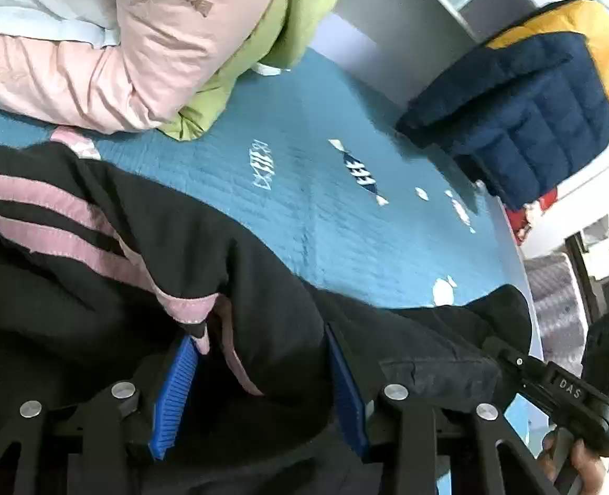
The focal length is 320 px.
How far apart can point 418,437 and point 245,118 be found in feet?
1.785

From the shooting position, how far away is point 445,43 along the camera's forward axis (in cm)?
78.8

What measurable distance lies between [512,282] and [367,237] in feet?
2.772

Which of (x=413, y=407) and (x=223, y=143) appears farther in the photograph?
(x=223, y=143)

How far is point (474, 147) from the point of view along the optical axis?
79.0cm

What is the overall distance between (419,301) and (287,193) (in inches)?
13.32

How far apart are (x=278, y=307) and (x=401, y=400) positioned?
53 mm

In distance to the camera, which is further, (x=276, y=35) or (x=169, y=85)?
(x=276, y=35)

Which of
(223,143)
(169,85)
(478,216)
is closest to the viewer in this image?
(169,85)

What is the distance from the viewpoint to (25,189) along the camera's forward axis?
9.6 centimetres

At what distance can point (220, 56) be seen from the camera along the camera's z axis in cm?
32.2

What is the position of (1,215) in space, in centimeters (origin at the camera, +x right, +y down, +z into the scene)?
(-12.9, -1.5, 9.3)

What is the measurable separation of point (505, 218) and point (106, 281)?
137.5cm

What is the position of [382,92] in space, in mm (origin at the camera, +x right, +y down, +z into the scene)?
(278, -519, 982)

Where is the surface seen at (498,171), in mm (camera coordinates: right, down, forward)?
(611, -232, 856)

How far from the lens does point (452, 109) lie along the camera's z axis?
70.2cm

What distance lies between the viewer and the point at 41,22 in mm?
199

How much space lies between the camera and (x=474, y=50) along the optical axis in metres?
0.623

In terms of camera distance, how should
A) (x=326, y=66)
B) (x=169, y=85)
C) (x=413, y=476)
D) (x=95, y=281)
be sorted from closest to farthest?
(x=413, y=476) < (x=95, y=281) < (x=169, y=85) < (x=326, y=66)

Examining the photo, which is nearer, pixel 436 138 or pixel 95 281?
pixel 95 281

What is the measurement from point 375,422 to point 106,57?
0.391m

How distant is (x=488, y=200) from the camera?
121.4 cm

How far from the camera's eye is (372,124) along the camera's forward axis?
83.0cm
